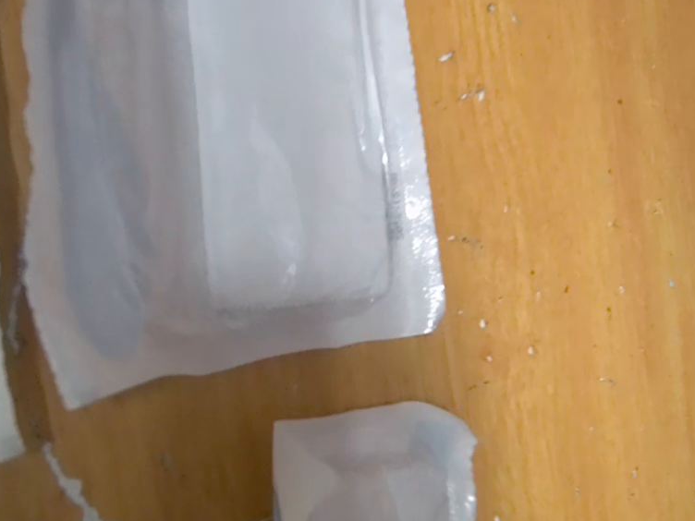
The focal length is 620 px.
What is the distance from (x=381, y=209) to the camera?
156mm

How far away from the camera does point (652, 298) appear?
0.259 m

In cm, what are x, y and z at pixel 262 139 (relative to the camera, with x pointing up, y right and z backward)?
(2.4, -1.9, -13.4)

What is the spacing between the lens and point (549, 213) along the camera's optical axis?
0.213 m

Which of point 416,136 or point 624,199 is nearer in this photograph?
point 416,136

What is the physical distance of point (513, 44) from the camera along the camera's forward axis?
208mm

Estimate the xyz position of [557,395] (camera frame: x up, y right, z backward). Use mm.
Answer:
(-42, 66, -207)

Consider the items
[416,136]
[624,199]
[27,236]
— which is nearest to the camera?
[27,236]

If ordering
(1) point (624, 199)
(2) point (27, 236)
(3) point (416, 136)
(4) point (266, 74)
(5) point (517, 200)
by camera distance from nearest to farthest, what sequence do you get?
(2) point (27, 236) → (4) point (266, 74) → (3) point (416, 136) → (5) point (517, 200) → (1) point (624, 199)

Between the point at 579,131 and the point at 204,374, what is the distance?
16.7 centimetres

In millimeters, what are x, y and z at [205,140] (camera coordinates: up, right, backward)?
(22, -29, -125)

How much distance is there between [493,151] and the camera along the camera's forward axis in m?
0.196

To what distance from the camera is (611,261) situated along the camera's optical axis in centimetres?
23.8

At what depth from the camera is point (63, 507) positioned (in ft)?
0.329

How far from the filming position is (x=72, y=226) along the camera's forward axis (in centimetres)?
9.8

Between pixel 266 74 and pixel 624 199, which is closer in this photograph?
pixel 266 74

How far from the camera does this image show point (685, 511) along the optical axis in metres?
0.263

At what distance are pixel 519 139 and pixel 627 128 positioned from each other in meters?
0.074

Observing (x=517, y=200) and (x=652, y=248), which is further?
(x=652, y=248)

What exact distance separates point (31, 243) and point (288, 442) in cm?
6.7

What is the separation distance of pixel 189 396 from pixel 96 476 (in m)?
0.023

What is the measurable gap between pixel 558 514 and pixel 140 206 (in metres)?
0.162
